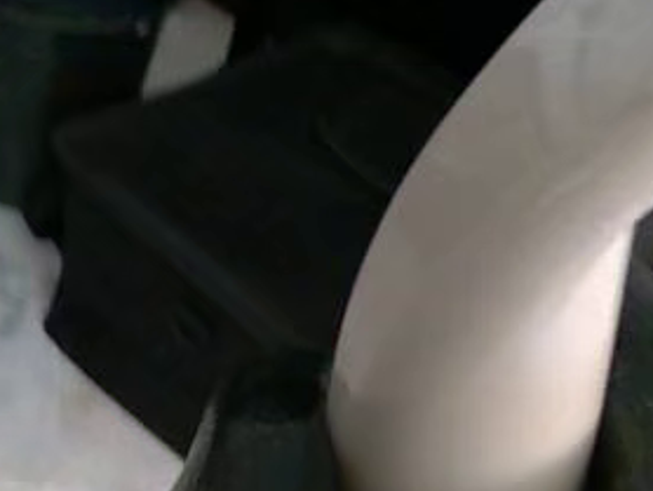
Please report the distance between the lens and the point at (x=419, y=478).
2.6in
Please report the distance between the lens and the point at (x=217, y=294).
31.1in
Please report the distance between the lens and the point at (x=34, y=57).
36.1in
Please report the distance between the lens and the point at (x=226, y=247).
31.9in
